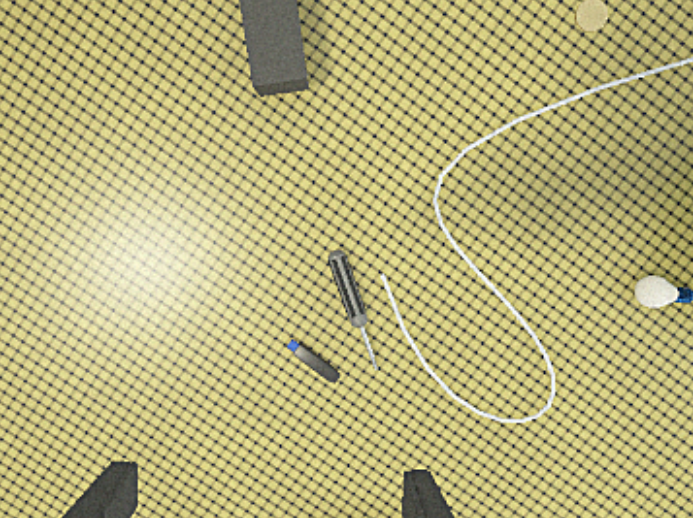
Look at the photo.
The straight-line distance between the gripper tips and the block @ (270, 16) is 28.8 centimeters.
Along its own axes, the gripper should go toward the coin @ (591, 14) by 20.8 centimeters to the right and 20.2 centimeters up.
The end effector reaches the bulb @ (660, 291) with its fingertips after moving 26.0 centimeters to the right, 0.3 centimeters up and 23.2 centimeters forward.
The lateral offset of the plug @ (315, 361) from the gripper fingertips is 1.0 centimeters to the right.
Lining my fingers up with the screwdriver @ (350, 295) takes a sideways move of 3.6 centimeters to the right.
Lining up the fingers on pixel (573, 507) means moving them 22.1 centimeters to the right and 18.2 centimeters down.
